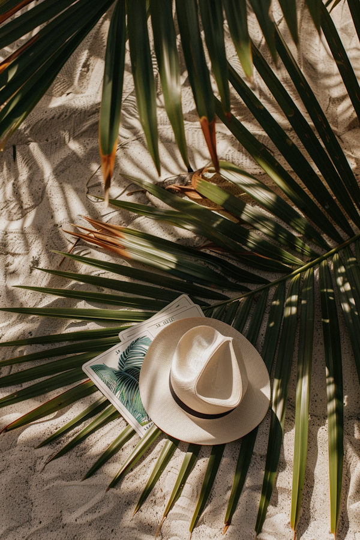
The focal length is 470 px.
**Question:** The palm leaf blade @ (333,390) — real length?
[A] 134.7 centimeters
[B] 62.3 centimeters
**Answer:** [B] 62.3 centimeters

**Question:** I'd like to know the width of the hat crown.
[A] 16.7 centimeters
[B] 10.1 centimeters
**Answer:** [A] 16.7 centimeters

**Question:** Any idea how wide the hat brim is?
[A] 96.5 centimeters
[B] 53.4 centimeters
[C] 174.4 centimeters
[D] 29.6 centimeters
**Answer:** [D] 29.6 centimeters

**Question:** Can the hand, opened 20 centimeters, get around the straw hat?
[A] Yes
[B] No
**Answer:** [B] No

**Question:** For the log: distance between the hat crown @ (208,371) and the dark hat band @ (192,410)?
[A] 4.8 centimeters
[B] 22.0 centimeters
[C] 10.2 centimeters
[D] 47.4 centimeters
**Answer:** [C] 10.2 centimeters

